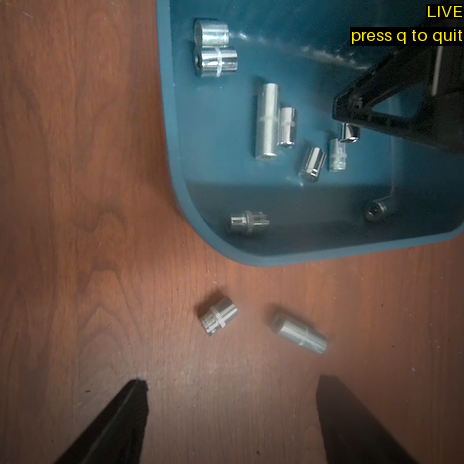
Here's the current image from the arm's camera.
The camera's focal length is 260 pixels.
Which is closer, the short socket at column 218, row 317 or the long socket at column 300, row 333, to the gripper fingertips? short socket
